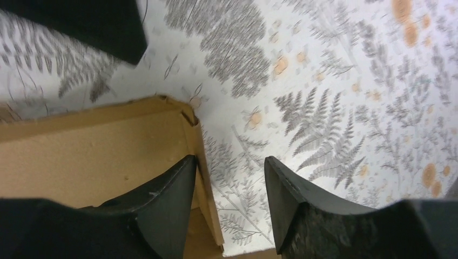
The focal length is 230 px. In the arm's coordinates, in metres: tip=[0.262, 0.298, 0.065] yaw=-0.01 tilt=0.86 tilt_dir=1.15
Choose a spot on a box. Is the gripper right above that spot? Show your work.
Box: at (81, 156)
Where the gripper would land: (202, 146)
Offset right in the image ≈ -0.086 m
Offset up in the image ≈ 0.005 m (measured parallel to the ground, though from here the point appears below the landing spot)
Image right, in the arm's axes = (cos(yaw), sin(yaw)) = (cos(-0.01), sin(-0.01)) = (1.000, -0.010)
Image up, in the arm's axes = (-sin(yaw), cos(yaw)) = (0.010, 1.000)
Move = offset right × image right + offset up × image up = -0.086 × (1.000, -0.010) + 0.005 × (0.010, 1.000) = (-0.086, 0.006) m
Target = tip + move = (0.262, 0.298) + (-0.086, 0.006) = (0.176, 0.304) m
Distance to move = √((-0.086)² + 0.006²) = 0.086 m
Lined up (within 0.02 m)? 0.086 ≥ 0.02, so no
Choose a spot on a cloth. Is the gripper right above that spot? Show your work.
Cloth: at (314, 79)
Where the gripper would land: (202, 146)
Offset right in the image ≈ 0.124 m
Offset up in the image ≈ 0.063 m
Image right, in the arm's axes = (cos(yaw), sin(yaw)) = (cos(-0.01), sin(-0.01)) = (1.000, -0.010)
Image up, in the arm's axes = (-sin(yaw), cos(yaw)) = (0.010, 1.000)
Move = offset right × image right + offset up × image up = 0.124 × (1.000, -0.010) + 0.063 × (0.010, 1.000) = (0.125, 0.062) m
Target = tip + move = (0.262, 0.298) + (0.125, 0.062) = (0.387, 0.360) m
Distance to move = √(0.125² + 0.062²) = 0.140 m
Lined up (within 0.02 m)? 0.140 ≥ 0.02, so no
